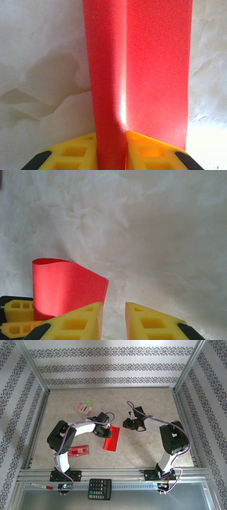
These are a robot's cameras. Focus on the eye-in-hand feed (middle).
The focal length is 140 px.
Input: How far away from the viewer does the curved red paper seen at x=67, y=287 sit, in inches? Return JSON.
Output: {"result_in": 6.5}
Input: Need to know if point x=28, y=309 is further from the camera than point x=142, y=296. Return JSON.
Output: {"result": true}
Input: Compute the depth of point x=225, y=280 in camera coordinates. Report lengths in inches. Return JSON.
Output: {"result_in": 3.3}
Input: In this photo, does point x=151, y=175 lie less than 2 in from the point the shot was taken from? Return JSON.
Output: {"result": false}
Input: At what distance from the camera does point x=149, y=201 appear, in inches? Return JSON.
Output: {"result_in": 4.1}
Input: How far from point x=28, y=309 is the curved red paper seen at x=67, y=287, in inches? Return JSON.
Output: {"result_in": 2.5}
Input: Using depth, how far is point x=12, y=193 from point x=149, y=201, in inches? Return JSON.
Output: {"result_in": 9.4}
Input: Between point x=185, y=221 and point x=12, y=193, what's closest to the camera? Return JSON.
Output: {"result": "point x=185, y=221"}
